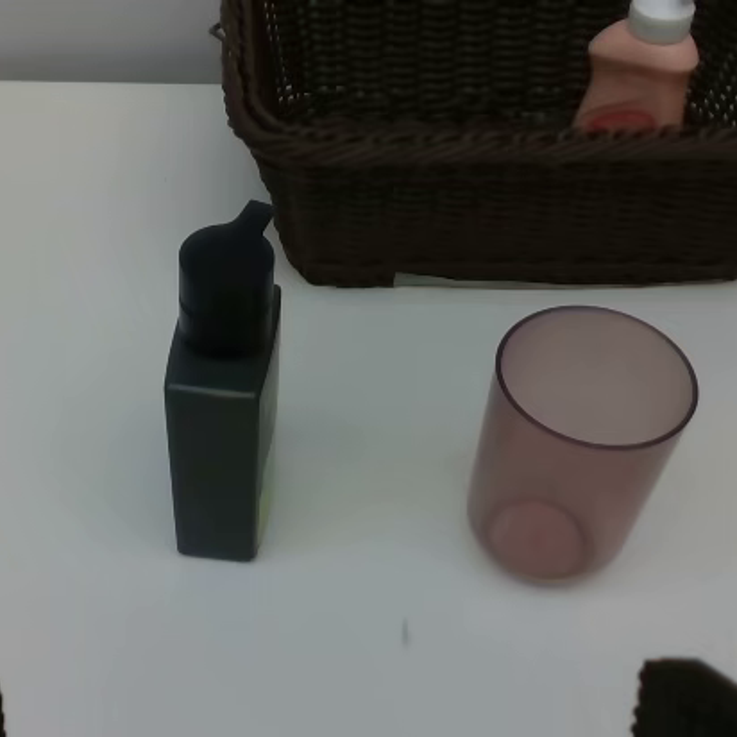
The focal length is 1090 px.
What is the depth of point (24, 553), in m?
0.444
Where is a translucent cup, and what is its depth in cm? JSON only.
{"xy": [580, 446], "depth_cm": 35.9}
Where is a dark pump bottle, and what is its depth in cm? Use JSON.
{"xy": [222, 432], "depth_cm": 37.7}
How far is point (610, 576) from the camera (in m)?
0.441
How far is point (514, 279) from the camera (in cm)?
54.8
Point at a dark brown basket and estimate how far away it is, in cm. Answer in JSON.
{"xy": [510, 197], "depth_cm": 49.3}
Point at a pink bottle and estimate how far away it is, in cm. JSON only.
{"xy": [637, 70], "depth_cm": 50.5}
